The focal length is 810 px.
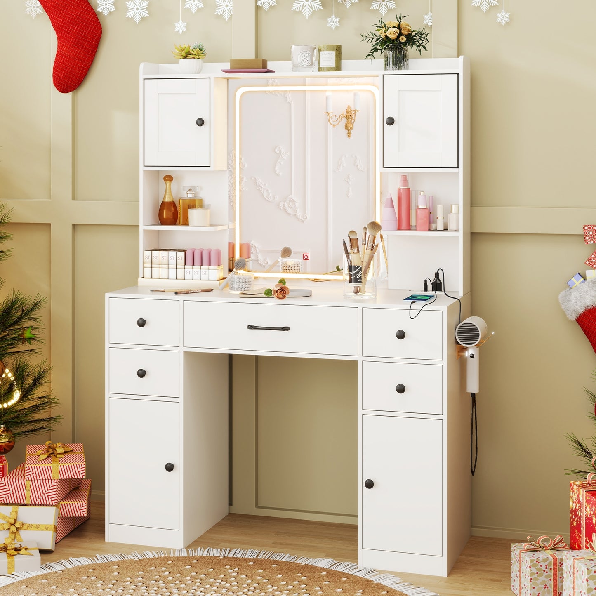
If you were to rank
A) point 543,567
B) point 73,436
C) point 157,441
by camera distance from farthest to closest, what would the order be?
point 73,436
point 157,441
point 543,567

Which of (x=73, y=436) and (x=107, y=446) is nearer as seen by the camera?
(x=107, y=446)

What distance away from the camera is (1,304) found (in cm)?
358

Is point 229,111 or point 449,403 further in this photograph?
point 229,111

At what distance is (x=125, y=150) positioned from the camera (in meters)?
3.46

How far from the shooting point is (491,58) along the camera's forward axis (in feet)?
10.0

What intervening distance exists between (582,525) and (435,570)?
0.53 m

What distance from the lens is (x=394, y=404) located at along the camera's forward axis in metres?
2.79

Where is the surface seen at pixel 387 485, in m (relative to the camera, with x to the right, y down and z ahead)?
(0.31, 0.65, 2.83)

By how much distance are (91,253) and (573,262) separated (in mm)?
2004

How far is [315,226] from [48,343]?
1.34 meters

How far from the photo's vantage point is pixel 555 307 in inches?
122

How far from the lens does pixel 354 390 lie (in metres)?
3.29

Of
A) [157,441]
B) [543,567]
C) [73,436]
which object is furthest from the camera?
[73,436]

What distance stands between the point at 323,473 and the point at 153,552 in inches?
30.0

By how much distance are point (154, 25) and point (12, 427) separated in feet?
5.77

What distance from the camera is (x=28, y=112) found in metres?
3.55

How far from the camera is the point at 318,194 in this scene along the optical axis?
10.6 feet

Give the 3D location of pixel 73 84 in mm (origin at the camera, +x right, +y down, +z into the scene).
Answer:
(-954, -905, 3445)

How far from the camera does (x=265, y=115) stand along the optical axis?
3256 mm

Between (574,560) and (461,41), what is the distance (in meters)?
1.88

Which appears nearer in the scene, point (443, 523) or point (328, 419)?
point (443, 523)

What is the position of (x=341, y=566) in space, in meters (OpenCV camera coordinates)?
(0.16, 0.96, 2.89)
